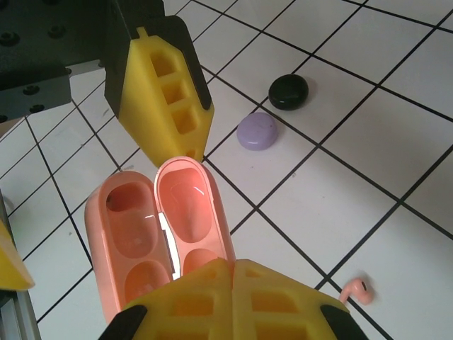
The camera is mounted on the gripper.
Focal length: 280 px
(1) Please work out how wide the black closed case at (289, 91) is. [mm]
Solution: 48 millimetres
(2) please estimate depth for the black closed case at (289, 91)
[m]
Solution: 0.339 metres
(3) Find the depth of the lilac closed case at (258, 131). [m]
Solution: 0.331 metres
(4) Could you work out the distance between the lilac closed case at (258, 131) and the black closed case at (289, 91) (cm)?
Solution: 6.4 centimetres
